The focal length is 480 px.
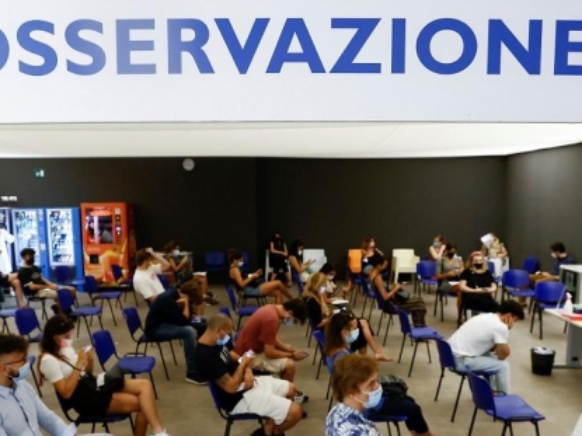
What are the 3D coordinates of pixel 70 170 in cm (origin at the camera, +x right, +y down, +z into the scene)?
(-516, -110, 1104)

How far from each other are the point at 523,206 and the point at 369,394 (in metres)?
10.1

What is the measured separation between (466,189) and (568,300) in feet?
21.8

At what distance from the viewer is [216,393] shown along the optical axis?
3789 millimetres

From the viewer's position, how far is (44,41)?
1.38m

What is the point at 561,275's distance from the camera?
28.8ft

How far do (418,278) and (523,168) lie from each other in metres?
3.72

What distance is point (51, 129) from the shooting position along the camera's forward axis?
5544mm

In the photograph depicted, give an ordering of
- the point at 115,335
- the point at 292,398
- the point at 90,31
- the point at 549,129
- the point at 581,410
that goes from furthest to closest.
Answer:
the point at 115,335, the point at 549,129, the point at 581,410, the point at 292,398, the point at 90,31

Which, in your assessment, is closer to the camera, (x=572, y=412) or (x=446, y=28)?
(x=446, y=28)

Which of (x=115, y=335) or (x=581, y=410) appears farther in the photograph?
(x=115, y=335)

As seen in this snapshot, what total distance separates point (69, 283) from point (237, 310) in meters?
4.22

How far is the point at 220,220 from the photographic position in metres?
11.5

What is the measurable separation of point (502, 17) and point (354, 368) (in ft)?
6.22

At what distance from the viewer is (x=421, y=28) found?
1.45 meters

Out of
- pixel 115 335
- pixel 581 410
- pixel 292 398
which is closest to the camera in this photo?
pixel 292 398

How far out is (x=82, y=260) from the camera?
10.6 meters

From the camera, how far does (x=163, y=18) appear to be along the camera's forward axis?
1395 millimetres

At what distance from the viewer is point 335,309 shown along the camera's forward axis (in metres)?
5.91

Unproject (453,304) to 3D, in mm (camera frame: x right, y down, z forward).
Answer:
(3213, 1747, 9689)

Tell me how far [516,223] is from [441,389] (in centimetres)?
731

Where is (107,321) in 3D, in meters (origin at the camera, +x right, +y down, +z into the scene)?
(-3.29, 1.86, 8.38)

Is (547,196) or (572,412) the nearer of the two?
(572,412)
